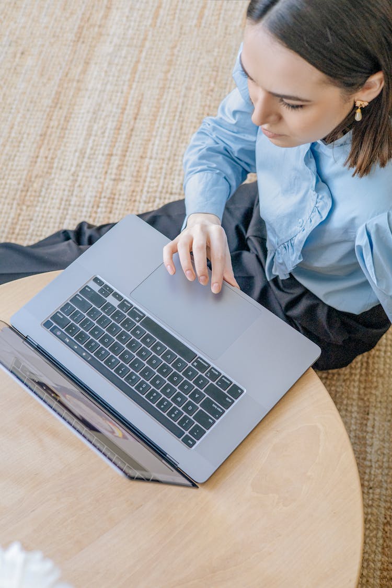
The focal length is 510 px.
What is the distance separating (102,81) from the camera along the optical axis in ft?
5.41

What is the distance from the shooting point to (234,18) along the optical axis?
1692 millimetres

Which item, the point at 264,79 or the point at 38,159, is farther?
the point at 38,159

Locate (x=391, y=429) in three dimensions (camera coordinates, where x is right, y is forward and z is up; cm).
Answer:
(47, 122, -33)

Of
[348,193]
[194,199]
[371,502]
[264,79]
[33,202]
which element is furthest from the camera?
[33,202]

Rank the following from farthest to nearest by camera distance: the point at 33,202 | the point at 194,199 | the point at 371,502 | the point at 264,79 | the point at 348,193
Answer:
the point at 33,202 → the point at 371,502 → the point at 194,199 → the point at 348,193 → the point at 264,79

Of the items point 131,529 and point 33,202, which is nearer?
point 131,529

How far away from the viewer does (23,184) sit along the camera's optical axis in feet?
5.03

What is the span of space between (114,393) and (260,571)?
0.28m

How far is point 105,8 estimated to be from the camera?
5.77ft

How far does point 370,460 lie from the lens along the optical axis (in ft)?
3.92

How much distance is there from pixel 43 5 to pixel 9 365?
1606 millimetres

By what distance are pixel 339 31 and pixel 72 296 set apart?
48cm

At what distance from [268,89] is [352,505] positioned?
0.50 m

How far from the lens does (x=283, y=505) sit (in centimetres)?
62

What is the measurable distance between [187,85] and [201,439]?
130cm

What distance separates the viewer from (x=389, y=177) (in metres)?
0.70

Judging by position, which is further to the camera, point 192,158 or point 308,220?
point 192,158

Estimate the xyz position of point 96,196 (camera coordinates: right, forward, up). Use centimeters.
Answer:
(-29, 151, 29)

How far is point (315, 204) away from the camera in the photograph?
77 cm

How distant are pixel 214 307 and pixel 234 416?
16 centimetres

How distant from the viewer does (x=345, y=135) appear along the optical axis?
703 mm

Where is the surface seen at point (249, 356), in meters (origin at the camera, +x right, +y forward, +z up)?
(0.07, 0.69, -0.08)
